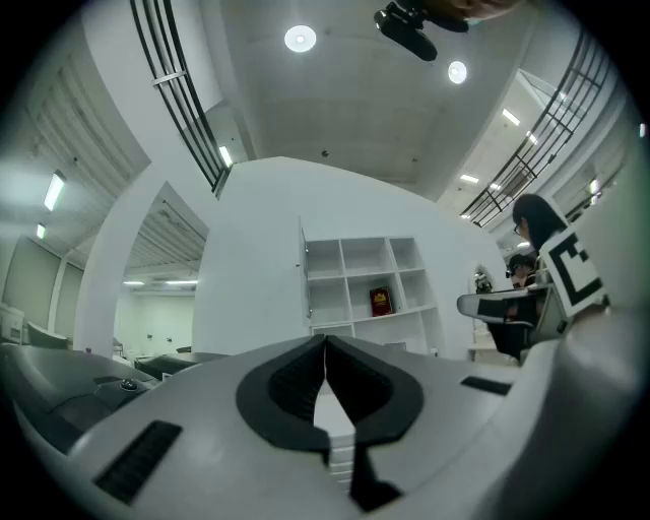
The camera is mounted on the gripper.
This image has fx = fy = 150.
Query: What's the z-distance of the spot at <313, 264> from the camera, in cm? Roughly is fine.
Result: ~140 cm
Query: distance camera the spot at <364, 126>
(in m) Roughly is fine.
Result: ~3.52 m
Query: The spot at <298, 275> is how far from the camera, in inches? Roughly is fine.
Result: ~54 in
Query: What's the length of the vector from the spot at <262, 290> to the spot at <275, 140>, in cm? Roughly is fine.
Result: ~450 cm
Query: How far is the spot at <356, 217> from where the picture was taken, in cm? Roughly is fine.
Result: ~168 cm
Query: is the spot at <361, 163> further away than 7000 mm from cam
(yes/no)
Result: no
